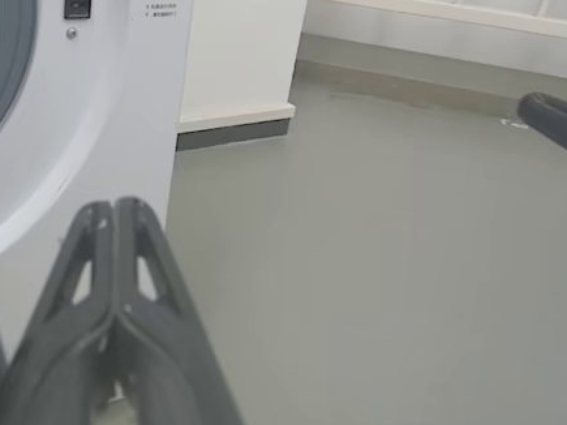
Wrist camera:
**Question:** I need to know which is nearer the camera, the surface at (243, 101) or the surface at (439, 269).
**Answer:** the surface at (439, 269)

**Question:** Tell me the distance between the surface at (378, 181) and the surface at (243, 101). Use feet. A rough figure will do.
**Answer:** around 1 foot

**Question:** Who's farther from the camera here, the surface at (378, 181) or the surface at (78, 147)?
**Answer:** the surface at (378, 181)

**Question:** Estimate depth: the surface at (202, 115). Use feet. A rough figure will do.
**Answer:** around 4 feet

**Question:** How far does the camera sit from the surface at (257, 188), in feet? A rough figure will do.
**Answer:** around 4 feet

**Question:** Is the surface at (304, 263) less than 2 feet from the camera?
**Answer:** no

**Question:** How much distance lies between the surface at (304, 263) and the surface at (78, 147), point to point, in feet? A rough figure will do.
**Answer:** around 2 feet

